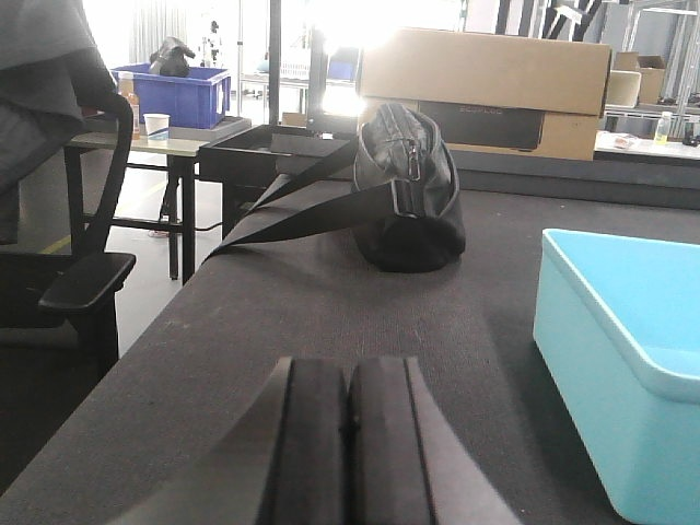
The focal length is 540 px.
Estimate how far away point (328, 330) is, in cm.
47.7
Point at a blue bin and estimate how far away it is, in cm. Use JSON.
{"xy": [195, 101], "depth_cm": 186.0}
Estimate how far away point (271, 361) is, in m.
0.42
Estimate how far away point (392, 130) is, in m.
0.72
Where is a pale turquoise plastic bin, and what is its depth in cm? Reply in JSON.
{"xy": [618, 298], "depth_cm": 47.3}
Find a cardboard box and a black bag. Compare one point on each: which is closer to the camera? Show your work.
Cardboard box: pixel (516, 95), depth ~ 108.7 cm
Black bag: pixel (401, 212), depth ~ 56.6 cm
Comparison: 56.6 < 108.7
Closer to the camera: black bag
